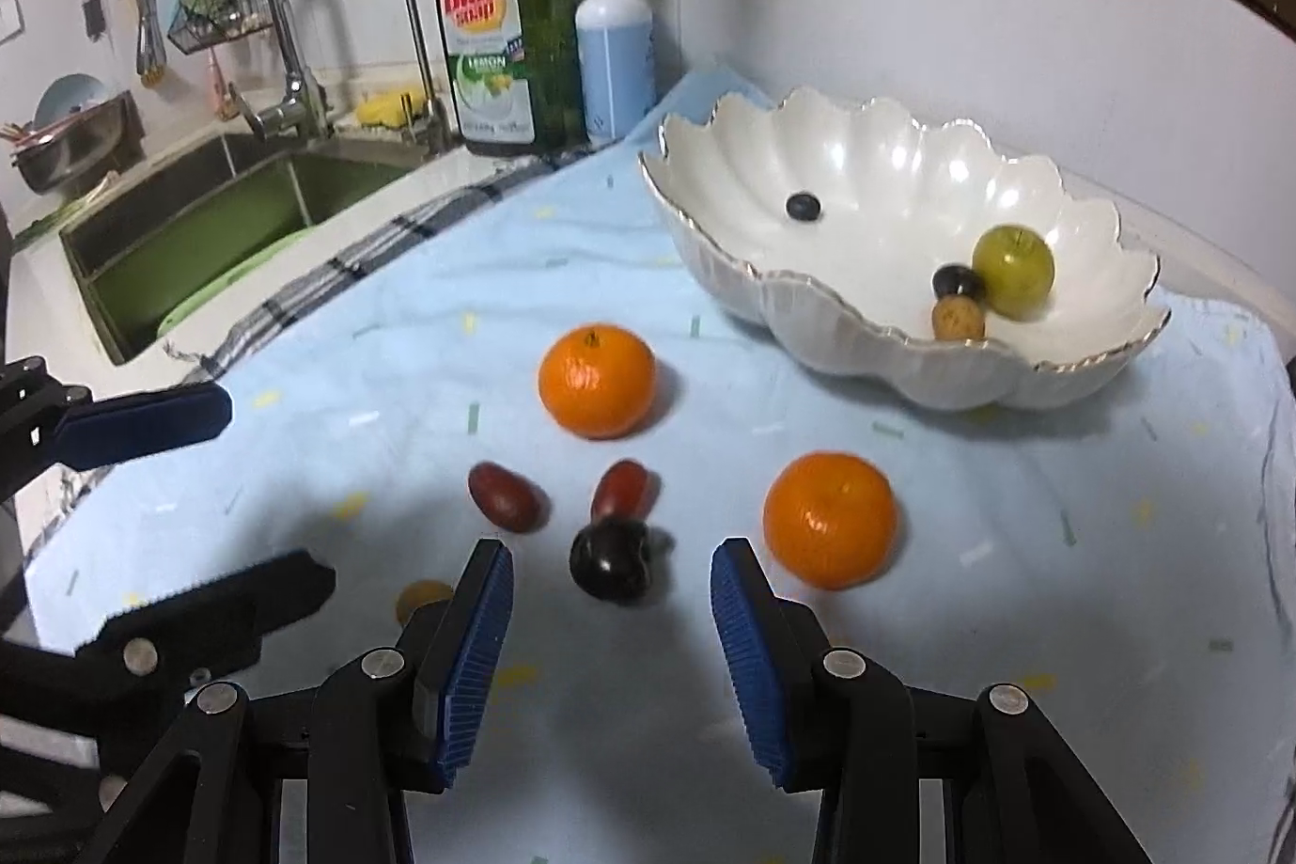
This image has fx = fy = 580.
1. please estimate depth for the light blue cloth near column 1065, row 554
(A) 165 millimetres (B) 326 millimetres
A
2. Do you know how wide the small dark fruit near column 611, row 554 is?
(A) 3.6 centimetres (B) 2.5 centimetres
B
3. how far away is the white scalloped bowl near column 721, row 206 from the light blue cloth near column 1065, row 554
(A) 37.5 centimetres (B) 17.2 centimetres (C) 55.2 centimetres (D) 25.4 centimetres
D
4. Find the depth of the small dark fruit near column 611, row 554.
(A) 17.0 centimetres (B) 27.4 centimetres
A
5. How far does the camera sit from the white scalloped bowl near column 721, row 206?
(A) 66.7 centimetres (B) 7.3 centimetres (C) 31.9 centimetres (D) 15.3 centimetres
C
